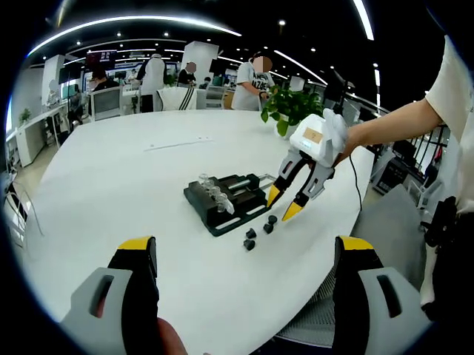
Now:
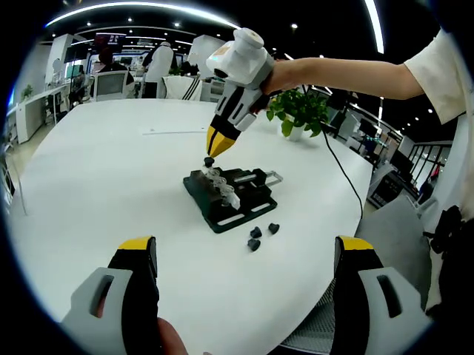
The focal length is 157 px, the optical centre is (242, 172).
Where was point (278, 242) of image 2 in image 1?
[273, 242]
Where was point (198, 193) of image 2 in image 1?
[197, 202]
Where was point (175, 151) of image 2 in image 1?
[175, 163]
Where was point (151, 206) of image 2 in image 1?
[156, 217]
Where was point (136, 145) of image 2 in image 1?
[138, 161]
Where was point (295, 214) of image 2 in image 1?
hidden
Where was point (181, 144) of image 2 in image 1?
[180, 156]
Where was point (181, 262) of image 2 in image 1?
[184, 264]
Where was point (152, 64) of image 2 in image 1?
[146, 77]
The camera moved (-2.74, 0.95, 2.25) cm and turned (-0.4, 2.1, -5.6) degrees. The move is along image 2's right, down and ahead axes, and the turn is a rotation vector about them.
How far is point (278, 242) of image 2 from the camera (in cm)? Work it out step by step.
Same point in image 1: (273, 242)
Lens distortion: too large to triangulate
Depth by eye ≈ 24.1 cm
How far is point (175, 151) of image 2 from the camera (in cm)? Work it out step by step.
Same point in image 1: (175, 163)
Lens distortion: too large to triangulate
Depth by eye ≈ 39.2 cm
